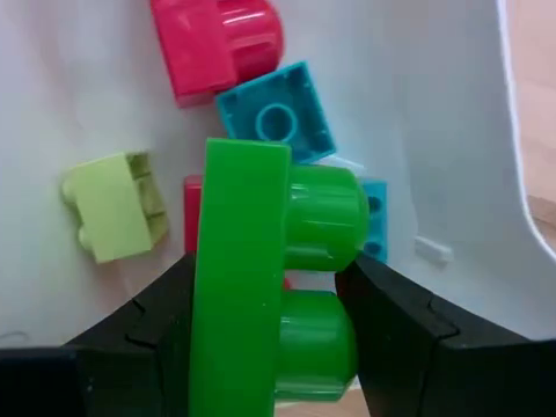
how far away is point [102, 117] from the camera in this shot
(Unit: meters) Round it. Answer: around 0.14 m
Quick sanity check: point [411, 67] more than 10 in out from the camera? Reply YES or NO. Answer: NO
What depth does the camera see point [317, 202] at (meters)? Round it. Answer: around 0.09 m
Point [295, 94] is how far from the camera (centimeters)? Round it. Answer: around 12 cm
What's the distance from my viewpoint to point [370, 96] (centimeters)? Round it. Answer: around 15 cm
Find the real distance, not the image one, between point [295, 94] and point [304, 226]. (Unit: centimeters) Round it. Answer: around 6 cm
